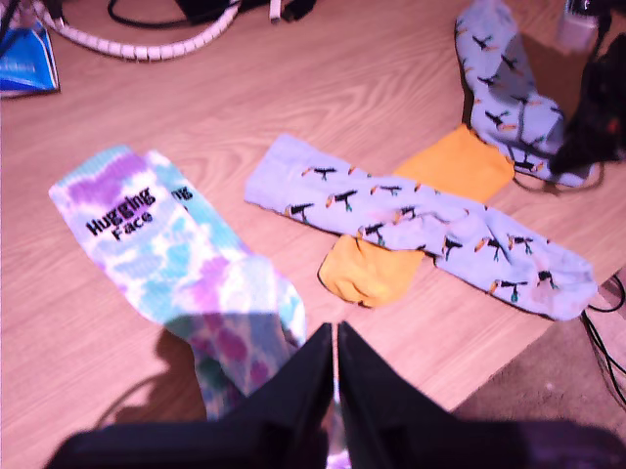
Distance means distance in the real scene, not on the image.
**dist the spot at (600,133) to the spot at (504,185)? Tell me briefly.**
They're about 3 in apart.

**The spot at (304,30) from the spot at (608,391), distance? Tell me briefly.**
Roughly 45 in in a straight line.

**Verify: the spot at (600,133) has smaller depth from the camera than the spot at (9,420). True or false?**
False

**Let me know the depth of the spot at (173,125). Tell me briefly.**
Estimated at 16 in.

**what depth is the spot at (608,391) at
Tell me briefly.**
Approximately 44 in.

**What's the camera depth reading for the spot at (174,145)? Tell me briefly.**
It's about 16 in away.

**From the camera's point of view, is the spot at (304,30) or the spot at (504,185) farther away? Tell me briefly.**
The spot at (304,30) is farther.

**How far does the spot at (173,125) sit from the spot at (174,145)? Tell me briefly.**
approx 1 in

